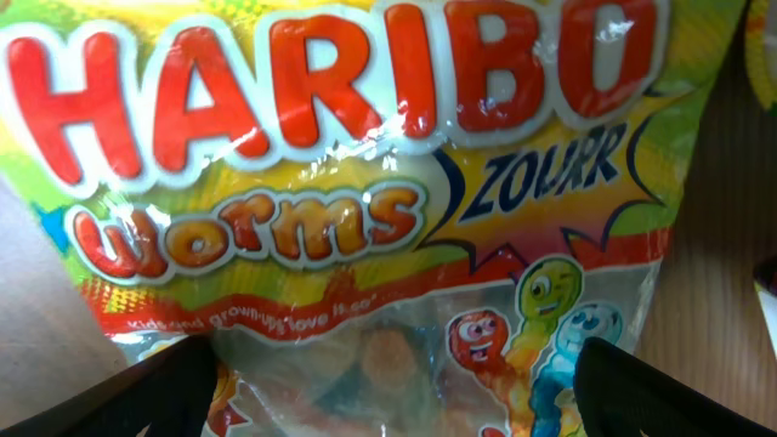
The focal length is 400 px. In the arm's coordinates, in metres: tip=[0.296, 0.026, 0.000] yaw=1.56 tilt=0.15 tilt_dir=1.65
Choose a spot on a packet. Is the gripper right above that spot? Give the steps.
Packet: pixel (357, 183)
Where the gripper would land: (388, 358)
Offset right in the picture ≈ -0.007 m
Offset up in the picture ≈ 0.047 m
Picture right, in the arm's axes = (cos(yaw), sin(yaw)) = (cos(1.56), sin(1.56)) = (0.011, 1.000)
Picture up, in the arm's axes = (-sin(yaw), cos(yaw)) = (-1.000, 0.011)
Move = offset right * picture right + offset up * picture up = -0.007 * (0.011, 1.000) + 0.047 * (-1.000, 0.011) = (-0.047, -0.006) m
Goal = tip + move = (0.296, 0.026) + (-0.047, -0.006) = (0.249, 0.020) m
Distance to move = sqrt((-0.047)^2 + (-0.006)^2) = 0.047 m
Lined up (within 0.02 m)? 0.047 >= 0.02, so no
